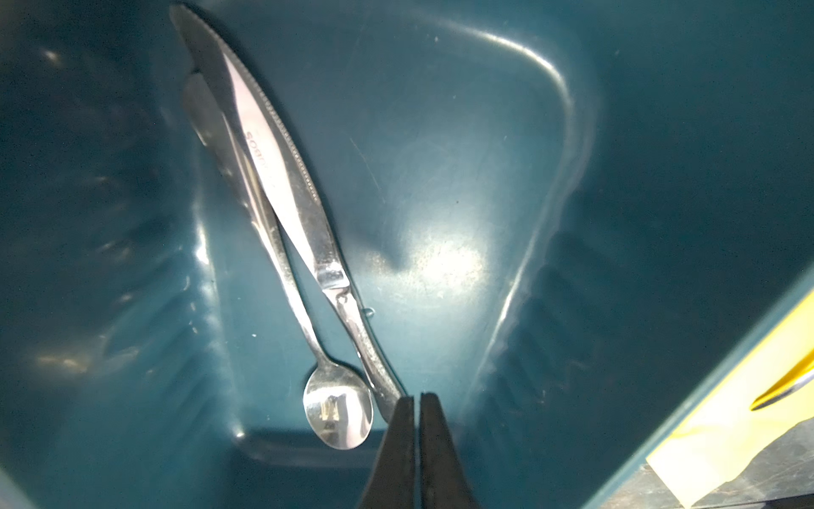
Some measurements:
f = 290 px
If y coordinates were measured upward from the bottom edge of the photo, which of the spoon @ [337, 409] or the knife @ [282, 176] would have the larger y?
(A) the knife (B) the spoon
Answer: A
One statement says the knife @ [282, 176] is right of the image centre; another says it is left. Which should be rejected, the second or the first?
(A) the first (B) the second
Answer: A
